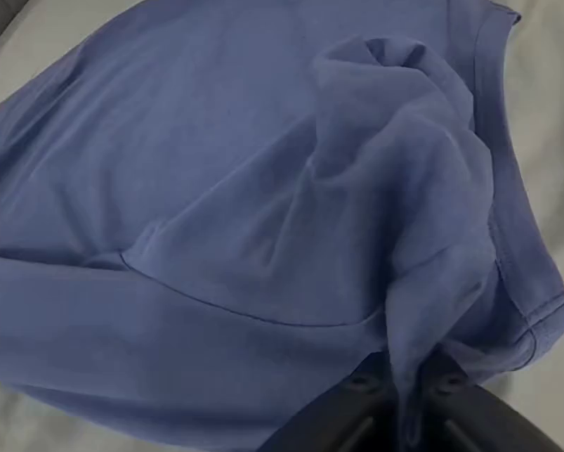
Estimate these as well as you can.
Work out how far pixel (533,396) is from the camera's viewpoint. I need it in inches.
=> 5
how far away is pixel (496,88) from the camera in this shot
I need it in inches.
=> 7
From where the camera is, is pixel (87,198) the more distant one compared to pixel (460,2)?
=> yes
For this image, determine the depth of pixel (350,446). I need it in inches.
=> 3
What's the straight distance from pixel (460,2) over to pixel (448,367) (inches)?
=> 9
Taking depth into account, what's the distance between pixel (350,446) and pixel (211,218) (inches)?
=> 6
